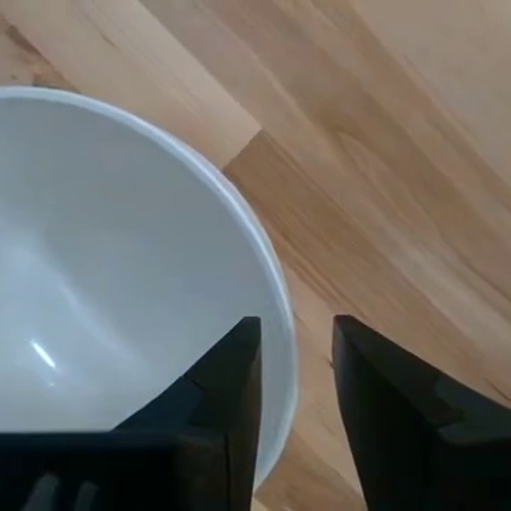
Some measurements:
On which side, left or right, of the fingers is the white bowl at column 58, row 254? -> It's left for the white bowl at column 58, row 254.
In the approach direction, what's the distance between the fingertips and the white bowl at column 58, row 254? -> 8.3cm more.
